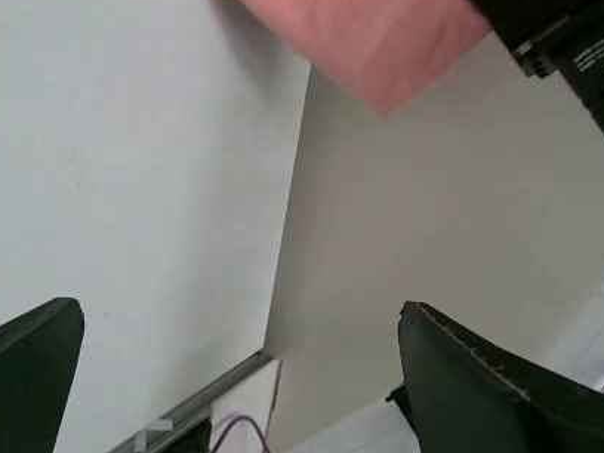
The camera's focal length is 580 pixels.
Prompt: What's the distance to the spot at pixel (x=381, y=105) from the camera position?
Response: In camera coordinates, the spot at pixel (x=381, y=105) has a depth of 0.591 metres.

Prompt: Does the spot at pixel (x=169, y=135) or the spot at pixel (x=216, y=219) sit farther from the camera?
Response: From the camera's viewpoint, the farther of the spot at pixel (x=169, y=135) and the spot at pixel (x=216, y=219) is the spot at pixel (x=216, y=219).

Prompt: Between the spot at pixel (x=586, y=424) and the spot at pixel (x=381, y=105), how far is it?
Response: The spot at pixel (x=586, y=424) lies at a distance from the spot at pixel (x=381, y=105) of about 0.540 metres.

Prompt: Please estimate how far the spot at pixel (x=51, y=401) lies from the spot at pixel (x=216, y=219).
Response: The distance from the spot at pixel (x=51, y=401) to the spot at pixel (x=216, y=219) is 0.514 metres.

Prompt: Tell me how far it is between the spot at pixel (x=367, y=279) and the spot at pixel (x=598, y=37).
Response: A string stretched from the spot at pixel (x=367, y=279) to the spot at pixel (x=598, y=37) would measure 0.432 metres.

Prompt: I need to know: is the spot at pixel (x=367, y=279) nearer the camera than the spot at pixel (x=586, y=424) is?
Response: no

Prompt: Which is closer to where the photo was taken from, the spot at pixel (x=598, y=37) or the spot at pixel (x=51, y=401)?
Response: Checking the spot at pixel (x=598, y=37) against the spot at pixel (x=51, y=401), the one with less depth is the spot at pixel (x=51, y=401).

